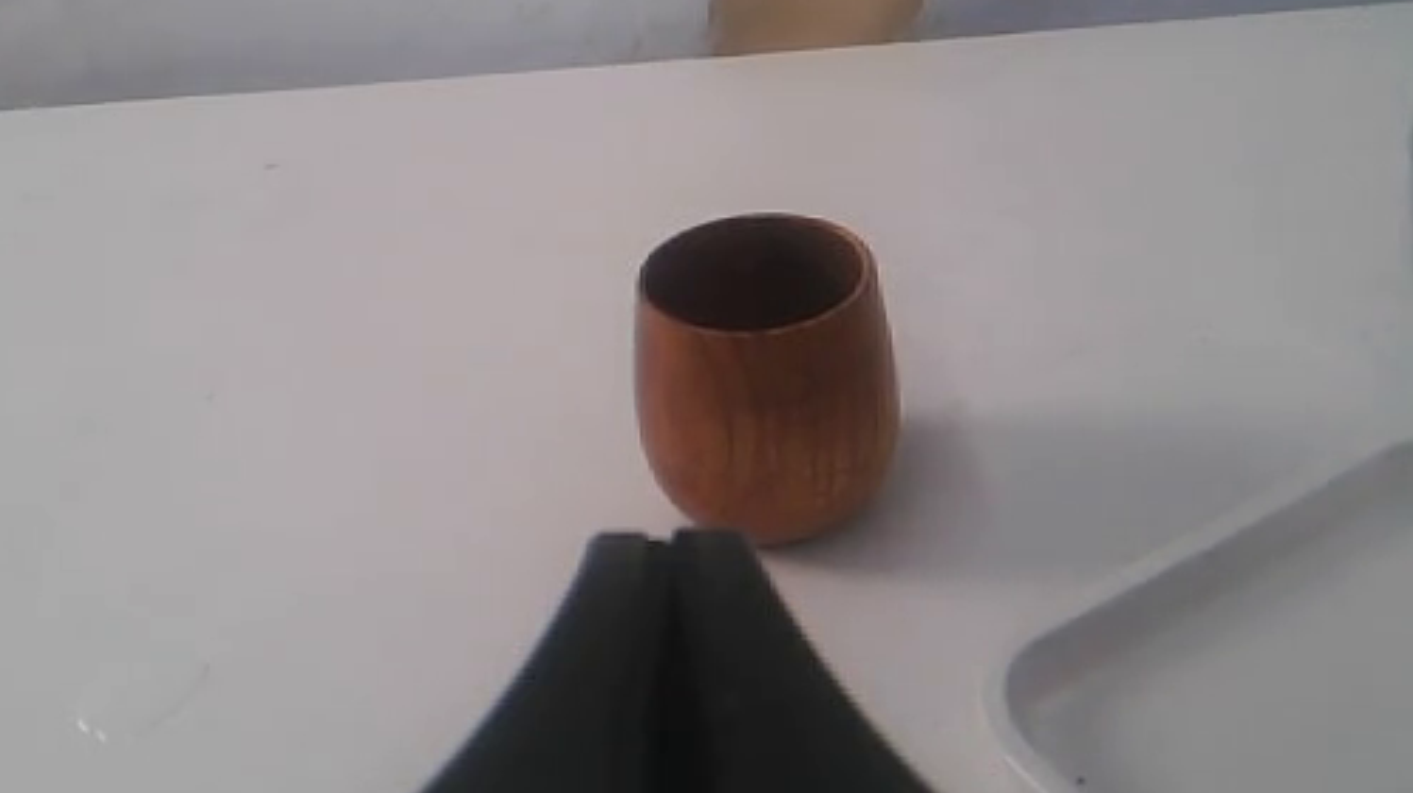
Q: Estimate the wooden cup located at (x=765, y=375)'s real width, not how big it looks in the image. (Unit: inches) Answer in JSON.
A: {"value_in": 2.8}
